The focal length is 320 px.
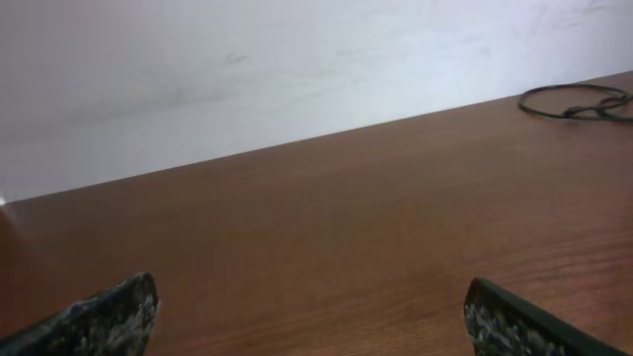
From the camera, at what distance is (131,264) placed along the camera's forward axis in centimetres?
39.1

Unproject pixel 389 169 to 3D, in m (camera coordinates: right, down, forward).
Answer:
(0.107, -0.013, 0.478)

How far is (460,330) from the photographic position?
0.250 meters

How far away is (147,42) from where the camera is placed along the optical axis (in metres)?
0.512

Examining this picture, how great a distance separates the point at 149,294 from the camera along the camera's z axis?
90mm

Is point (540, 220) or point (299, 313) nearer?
point (299, 313)

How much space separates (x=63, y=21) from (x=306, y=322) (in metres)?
0.564

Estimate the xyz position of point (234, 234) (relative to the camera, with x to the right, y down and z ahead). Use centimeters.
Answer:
(-10.4, 7.1, 40.7)

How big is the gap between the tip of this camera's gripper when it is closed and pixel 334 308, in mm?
211

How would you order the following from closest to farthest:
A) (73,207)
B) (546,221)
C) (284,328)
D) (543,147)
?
1. (284,328)
2. (546,221)
3. (543,147)
4. (73,207)

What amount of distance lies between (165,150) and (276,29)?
30.3cm

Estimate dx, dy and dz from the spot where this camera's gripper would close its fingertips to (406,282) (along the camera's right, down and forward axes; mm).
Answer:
(85, 64, 205)

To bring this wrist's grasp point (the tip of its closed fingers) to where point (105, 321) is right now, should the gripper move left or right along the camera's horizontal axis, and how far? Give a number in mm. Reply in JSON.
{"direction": "left", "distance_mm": 46}

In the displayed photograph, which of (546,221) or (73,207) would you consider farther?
(73,207)

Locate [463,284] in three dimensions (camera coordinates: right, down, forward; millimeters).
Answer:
(132, 95, 287)

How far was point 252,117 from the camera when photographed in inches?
23.45

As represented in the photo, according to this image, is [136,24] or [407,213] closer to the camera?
[407,213]

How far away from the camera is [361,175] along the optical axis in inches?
18.81

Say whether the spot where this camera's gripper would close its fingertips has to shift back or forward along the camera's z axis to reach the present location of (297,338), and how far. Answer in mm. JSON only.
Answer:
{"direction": "forward", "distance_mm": 174}

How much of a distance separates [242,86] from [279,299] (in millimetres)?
391

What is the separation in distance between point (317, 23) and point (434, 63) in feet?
0.748

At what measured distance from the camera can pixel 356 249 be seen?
0.347 metres

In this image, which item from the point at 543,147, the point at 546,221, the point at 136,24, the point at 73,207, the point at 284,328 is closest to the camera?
the point at 284,328

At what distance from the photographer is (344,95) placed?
0.598m

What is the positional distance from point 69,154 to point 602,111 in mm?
928

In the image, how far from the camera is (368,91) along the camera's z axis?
600 mm

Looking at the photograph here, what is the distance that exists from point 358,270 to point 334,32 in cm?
40.5
